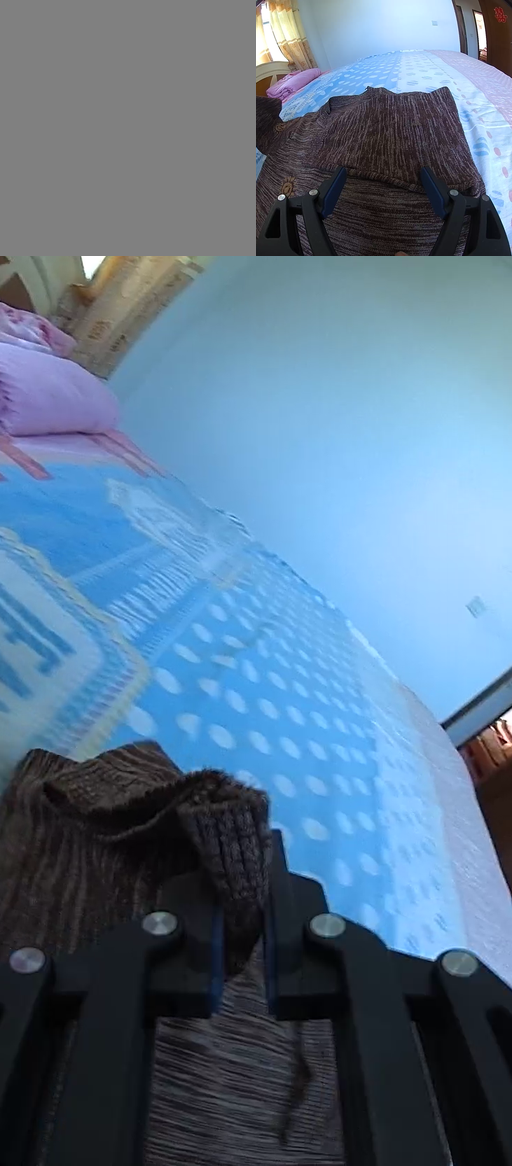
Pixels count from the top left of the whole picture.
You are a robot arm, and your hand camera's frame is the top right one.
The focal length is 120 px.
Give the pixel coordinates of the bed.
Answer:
[489, 94]

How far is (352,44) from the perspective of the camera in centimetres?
173.9

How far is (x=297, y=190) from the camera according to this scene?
117 millimetres

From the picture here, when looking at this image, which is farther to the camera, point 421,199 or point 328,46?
point 328,46

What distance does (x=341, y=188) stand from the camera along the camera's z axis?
8.8cm

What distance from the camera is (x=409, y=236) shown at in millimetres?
67

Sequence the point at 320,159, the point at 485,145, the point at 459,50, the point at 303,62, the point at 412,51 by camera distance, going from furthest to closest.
the point at 459,50, the point at 303,62, the point at 412,51, the point at 320,159, the point at 485,145

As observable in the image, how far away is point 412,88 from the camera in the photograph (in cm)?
27.0

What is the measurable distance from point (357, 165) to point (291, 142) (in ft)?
0.633

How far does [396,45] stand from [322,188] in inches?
85.91

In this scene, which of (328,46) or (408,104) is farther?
(328,46)

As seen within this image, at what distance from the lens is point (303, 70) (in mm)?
1222

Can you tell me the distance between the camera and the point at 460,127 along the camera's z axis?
0.139 m

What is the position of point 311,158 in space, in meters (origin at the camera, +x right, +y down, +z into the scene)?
(-0.110, 0.045, 0.157)

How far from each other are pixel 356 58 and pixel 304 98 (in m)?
1.850

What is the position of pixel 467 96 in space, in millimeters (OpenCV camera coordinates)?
(183, -72, 211)

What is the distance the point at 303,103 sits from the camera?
1.372ft
